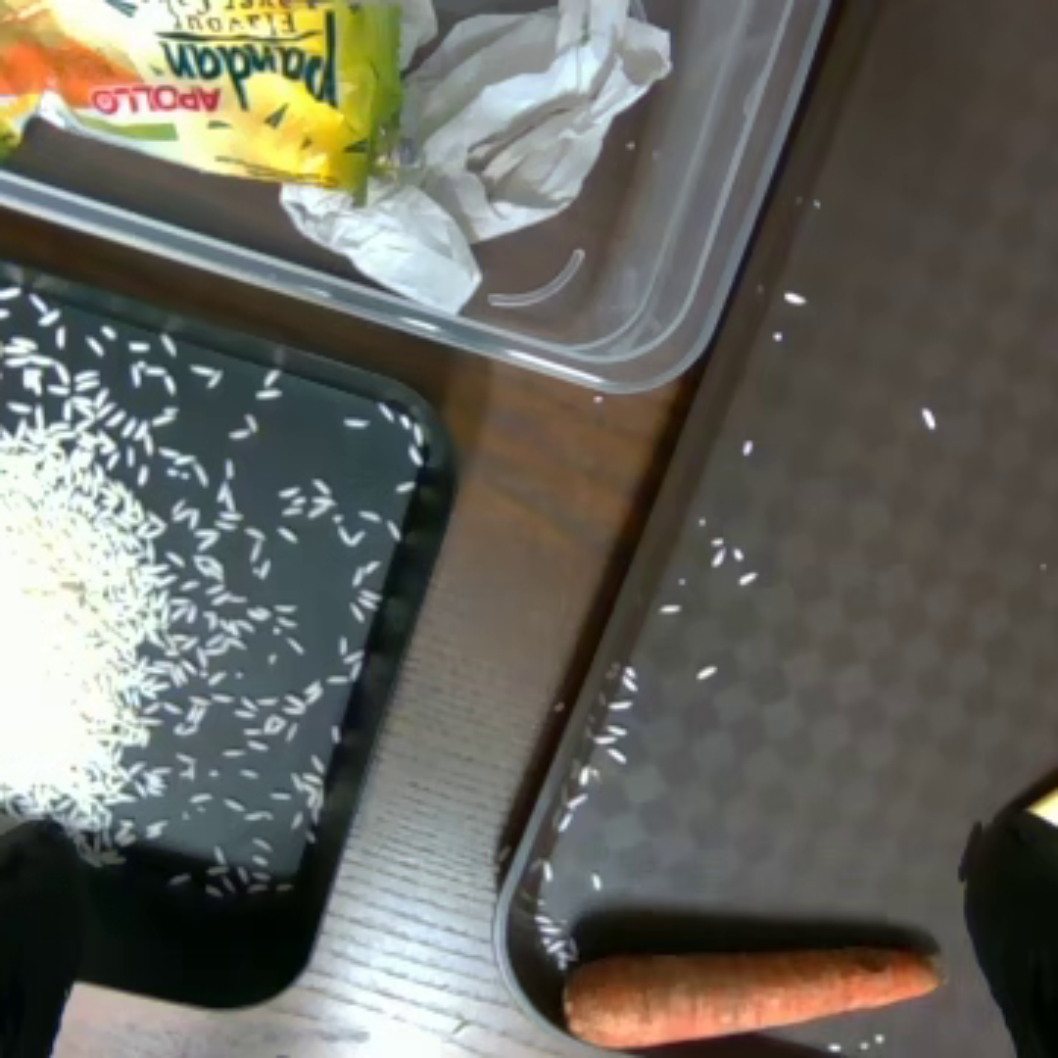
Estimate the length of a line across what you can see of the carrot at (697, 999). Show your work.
Physical span: about 12.7 cm
Endpoints: (565, 1003), (920, 993)
Apparent span = sqrt((920 - 565)^2 + (1003 - 993)^2) = 355 px
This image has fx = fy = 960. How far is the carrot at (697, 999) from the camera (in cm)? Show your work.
Distance from the camera = focal length * physical span / apparent span = 960 * 12.7 / 355 = 34.3 cm
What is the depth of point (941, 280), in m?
0.290
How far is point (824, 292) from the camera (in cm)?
28.7
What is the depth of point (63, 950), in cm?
9.4
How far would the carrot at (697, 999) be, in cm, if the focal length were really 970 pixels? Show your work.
Distance from the camera = focal length * physical span / apparent span = 970 * 12.7 / 355 = 34.7 cm
